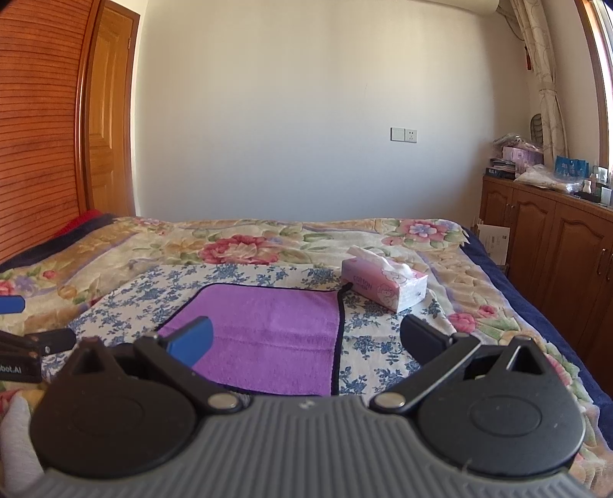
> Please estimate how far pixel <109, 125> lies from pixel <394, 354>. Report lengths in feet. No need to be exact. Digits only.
7
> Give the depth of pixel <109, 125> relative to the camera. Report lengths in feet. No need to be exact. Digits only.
5
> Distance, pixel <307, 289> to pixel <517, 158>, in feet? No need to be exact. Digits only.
5
